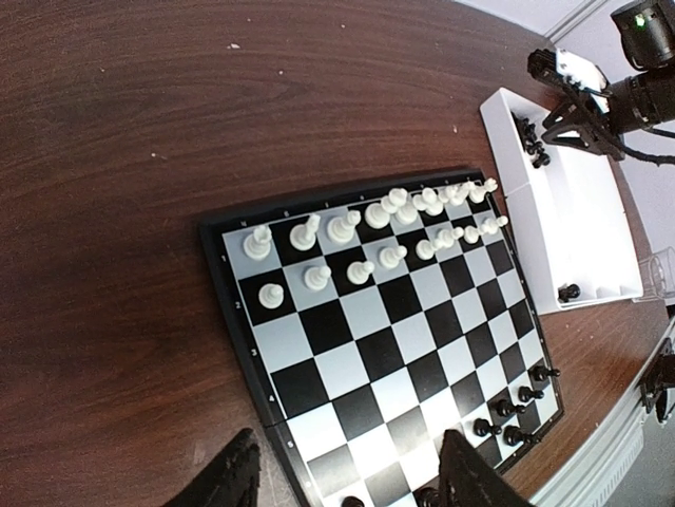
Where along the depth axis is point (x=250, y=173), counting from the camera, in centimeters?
26.2 centimeters.
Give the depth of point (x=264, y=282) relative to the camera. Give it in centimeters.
22.9 centimeters.
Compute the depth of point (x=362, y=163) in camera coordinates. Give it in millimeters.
305 millimeters.
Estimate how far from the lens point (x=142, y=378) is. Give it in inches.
7.7 inches.
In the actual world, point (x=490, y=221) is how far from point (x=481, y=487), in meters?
0.294 meters.
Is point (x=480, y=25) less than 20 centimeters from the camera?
No.
